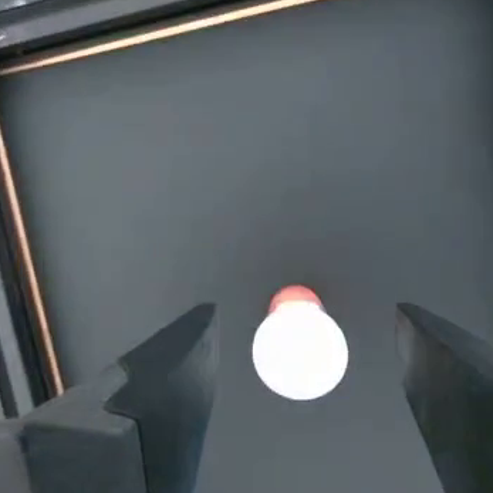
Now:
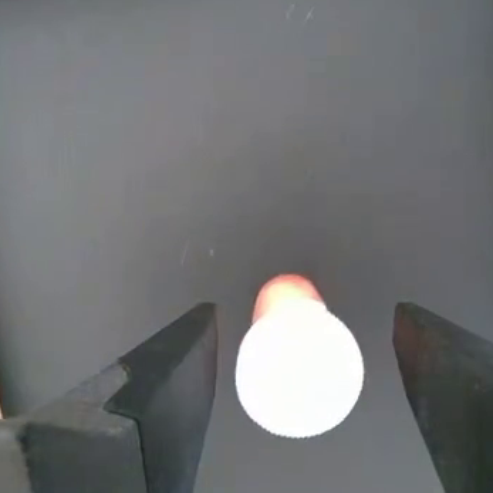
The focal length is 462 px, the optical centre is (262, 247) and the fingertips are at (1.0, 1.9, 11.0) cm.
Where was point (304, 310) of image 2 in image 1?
[303, 307]
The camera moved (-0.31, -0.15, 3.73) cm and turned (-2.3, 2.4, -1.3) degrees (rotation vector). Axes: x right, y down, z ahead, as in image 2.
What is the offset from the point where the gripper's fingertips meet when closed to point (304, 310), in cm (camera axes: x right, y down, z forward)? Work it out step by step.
Same point in image 1: (303, 307)
Lens distortion: small
Corrected for the turn = (303, 307) rotated by (2.3, -2.4, 1.3) degrees = (282, 289)
Parallax in x = 282 - 304 = -22 px
Pixels from centre = 282 - 262 = 20 px
Depth = (focal length * move right - pixels from centre * move ahead) / parallax = (462 * (-0.31) - 20 * 3.73) / (-22) = (-143.22 - 74.6) / (-22) = -217.82 / (-22) = 9.9 cm
Right of the camera = (x - centre x) * depth / focal length = (304 - 262) * 9.9 / 462 = 0.9 cm
Down from the camera = (y - centre y) * depth / focal length = (310 - 247) * 9.9 / 462 = 1.4 cm
Offset = (right, down, depth) - fingertips = (0.9, 1.4, 9.9) - (1.0, 1.9, 11.0) = (-0.1, -0.5, -1.1) cm
Is that point where the fingertips would close? yes
